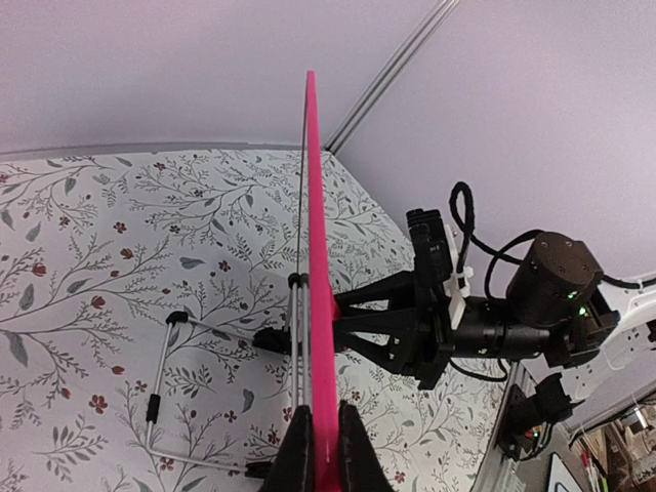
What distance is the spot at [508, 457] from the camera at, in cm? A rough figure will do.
48 cm

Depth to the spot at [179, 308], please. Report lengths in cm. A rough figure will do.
36 cm

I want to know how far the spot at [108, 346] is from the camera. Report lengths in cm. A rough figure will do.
28 cm

